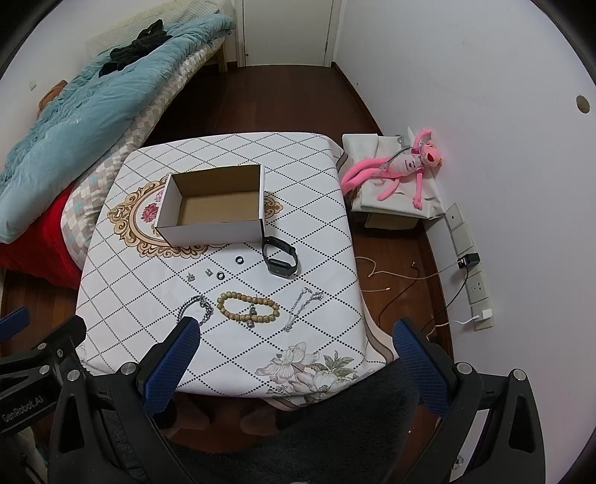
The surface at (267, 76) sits 157 cm from the camera.
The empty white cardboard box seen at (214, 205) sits 42 cm from the camera.
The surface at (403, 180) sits 82 cm from the camera.
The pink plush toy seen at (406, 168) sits 76 cm from the camera.
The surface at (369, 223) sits 83 cm from the camera.
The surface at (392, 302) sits 81 cm from the camera.
